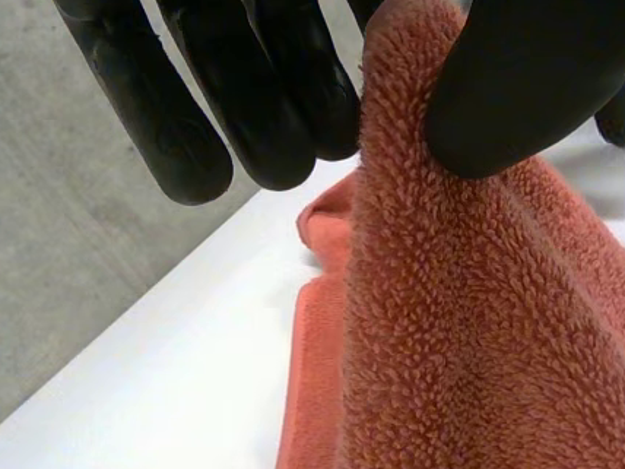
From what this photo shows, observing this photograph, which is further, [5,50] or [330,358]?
[5,50]

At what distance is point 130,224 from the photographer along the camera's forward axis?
73.9 cm

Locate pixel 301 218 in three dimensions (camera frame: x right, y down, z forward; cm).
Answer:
(-0.9, -1.5, 50.6)

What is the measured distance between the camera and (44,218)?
684 mm

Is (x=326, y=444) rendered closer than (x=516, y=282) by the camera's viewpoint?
No

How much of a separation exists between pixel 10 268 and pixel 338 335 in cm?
47.4

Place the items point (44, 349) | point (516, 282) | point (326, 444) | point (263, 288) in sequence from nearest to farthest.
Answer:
point (516, 282)
point (326, 444)
point (263, 288)
point (44, 349)

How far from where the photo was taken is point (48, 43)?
2.214ft

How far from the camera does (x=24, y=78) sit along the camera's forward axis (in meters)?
0.663

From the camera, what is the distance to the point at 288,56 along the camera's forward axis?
144 mm

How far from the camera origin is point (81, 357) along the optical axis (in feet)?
2.288

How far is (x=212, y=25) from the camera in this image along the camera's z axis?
0.445ft

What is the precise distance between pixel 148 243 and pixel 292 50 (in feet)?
2.118

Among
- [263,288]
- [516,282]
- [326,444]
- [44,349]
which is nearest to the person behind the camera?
[516,282]

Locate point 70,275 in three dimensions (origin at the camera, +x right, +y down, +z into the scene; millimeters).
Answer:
(-287, 48, 703)

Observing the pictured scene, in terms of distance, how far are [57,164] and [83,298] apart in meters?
0.164

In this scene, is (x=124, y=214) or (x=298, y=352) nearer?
(x=298, y=352)

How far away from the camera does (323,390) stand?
1.111ft

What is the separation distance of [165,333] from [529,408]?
1.799 ft

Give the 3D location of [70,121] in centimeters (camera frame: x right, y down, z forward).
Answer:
(-28.9, -13.5, 69.3)

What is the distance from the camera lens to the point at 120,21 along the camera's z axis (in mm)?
127

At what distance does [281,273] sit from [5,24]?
1.402 feet

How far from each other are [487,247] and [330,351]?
25.9cm
